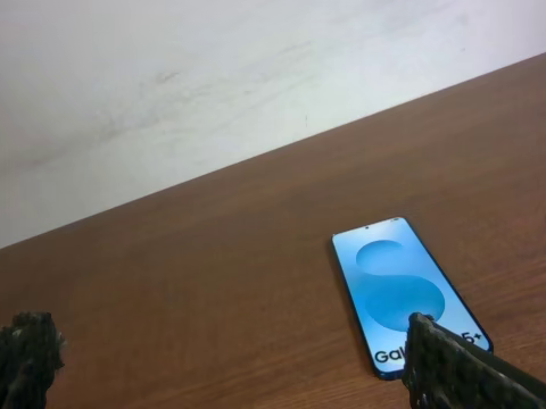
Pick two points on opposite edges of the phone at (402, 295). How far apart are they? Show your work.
Real size ≈ 7.5 cm
Opposite edges: (355, 311), (449, 281)
Apparent size = √((449 − 355)² + (311 − 281)²) = 99 px
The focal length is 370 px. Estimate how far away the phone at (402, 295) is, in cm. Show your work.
Depth = focal length × real size ÷ apparent size = 370 × 7.5 ÷ 99 = 28.0 cm
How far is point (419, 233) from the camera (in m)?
0.35
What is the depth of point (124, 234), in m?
0.55
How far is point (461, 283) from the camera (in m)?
0.29
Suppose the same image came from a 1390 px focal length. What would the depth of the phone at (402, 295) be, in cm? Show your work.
Depth = focal length × real size ÷ apparent size = 1390 × 7.5 ÷ 99 = 105.3 cm
